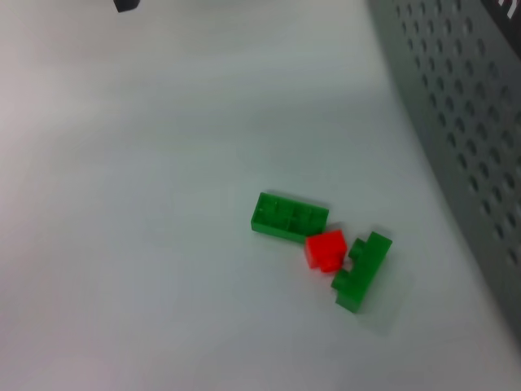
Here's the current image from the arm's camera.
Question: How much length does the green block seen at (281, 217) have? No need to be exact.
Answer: The physical length of the green block seen at (281, 217) comes to roughly 3 cm.

